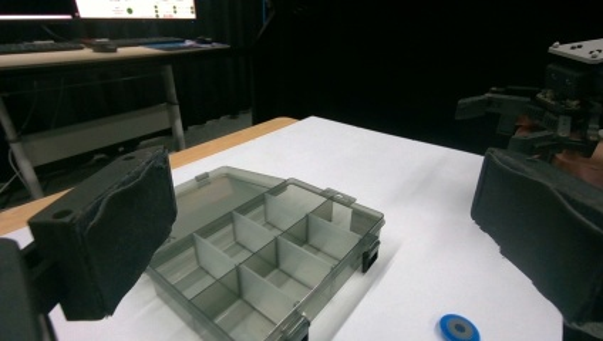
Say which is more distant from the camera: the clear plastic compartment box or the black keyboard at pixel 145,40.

black keyboard

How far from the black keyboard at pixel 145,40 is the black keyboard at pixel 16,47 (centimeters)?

53.5

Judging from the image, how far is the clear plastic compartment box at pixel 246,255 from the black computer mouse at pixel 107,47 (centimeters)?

137.9

